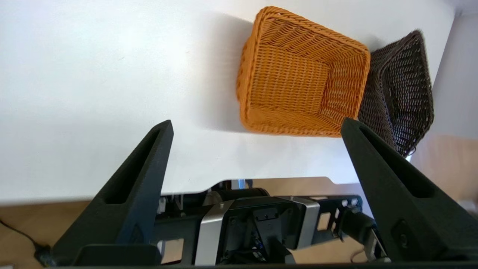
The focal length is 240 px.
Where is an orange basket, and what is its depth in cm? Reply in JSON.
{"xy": [306, 64], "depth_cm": 52.6}
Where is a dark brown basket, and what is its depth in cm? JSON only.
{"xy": [409, 84], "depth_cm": 63.1}
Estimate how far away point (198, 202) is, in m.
0.536
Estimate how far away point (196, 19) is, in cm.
40.1
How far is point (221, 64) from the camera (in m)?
0.441
